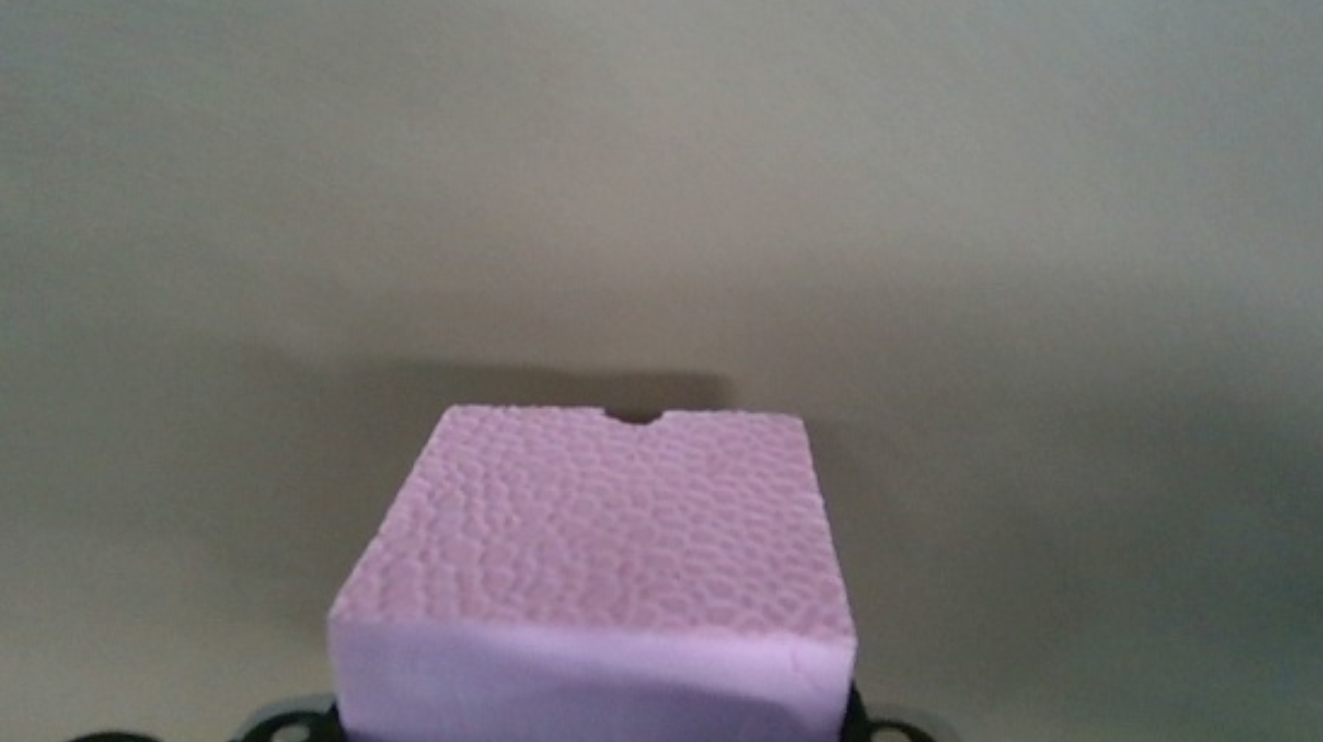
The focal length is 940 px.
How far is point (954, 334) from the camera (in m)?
0.172
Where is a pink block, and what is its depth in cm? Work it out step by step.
Location: (596, 636)
Edges: (329, 638), (854, 653)
Size in pixels = sqrt((854 - 329)**2 + (653 - 638)**2) = 525 px
Actual size ~ 6.0 cm
Depth = focal length * actual size / size in pixels = 940 * 6.0 / 525 = 10.7 cm
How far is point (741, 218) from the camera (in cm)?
16.6
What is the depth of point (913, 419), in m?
0.178
